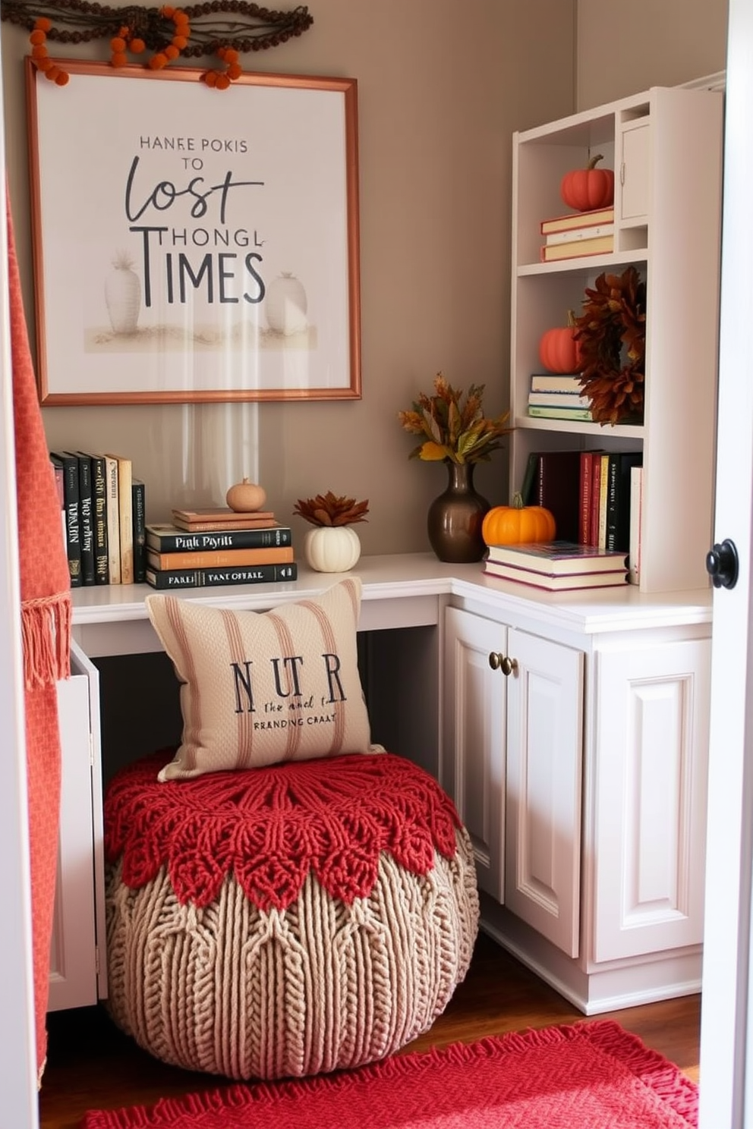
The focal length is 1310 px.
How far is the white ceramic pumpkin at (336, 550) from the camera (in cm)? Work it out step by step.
Endpoints: (304, 550), (360, 550)
Actual size ≈ 12.7 cm
Size in the image = 360 − 304 = 56 px
Depth = focal length × actual size / size in the image = 1310 × 12.7 / 56 = 297.1 cm
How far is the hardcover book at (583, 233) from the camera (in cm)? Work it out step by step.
Endpoints: (545, 240), (613, 229)
Actual size ≈ 15.2 cm
Size in the image = √((613 − 545)² + (240 − 229)²) = 69 px
Depth = focal length × actual size / size in the image = 1310 × 15.2 / 69 = 288.6 cm
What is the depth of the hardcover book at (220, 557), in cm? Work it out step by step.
Endpoints: (148, 561), (293, 557)
Actual size ≈ 31.4 cm
Size in the image = √((293 − 148)² + (561 − 557)²) = 145 px
Depth = focal length × actual size / size in the image = 1310 × 31.4 / 145 = 283.7 cm
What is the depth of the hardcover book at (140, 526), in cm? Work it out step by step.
Endpoints: (138, 481), (140, 583)
Actual size ≈ 22.3 cm
Size in the image = √((140 − 138)² + (583 − 481)²) = 102 px
Depth = focal length × actual size / size in the image = 1310 × 22.3 / 102 = 286.4 cm
